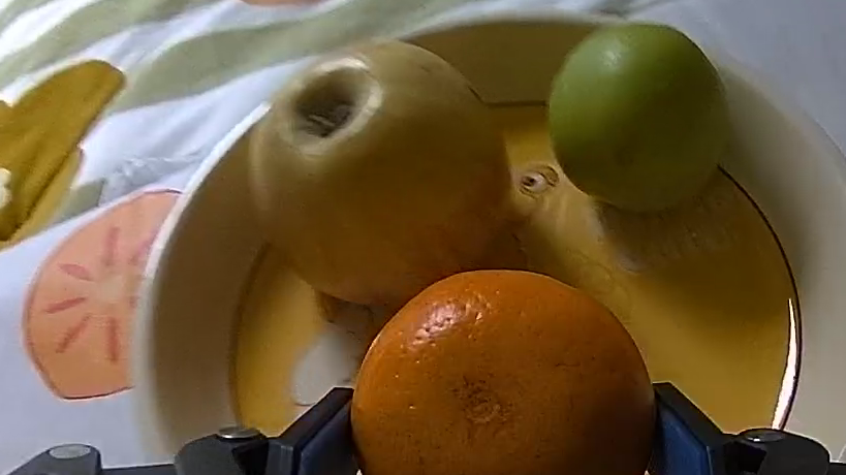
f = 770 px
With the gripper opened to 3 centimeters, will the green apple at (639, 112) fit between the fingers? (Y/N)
N

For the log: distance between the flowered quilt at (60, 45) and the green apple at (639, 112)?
67.6 centimeters

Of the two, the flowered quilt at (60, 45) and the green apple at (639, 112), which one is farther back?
the flowered quilt

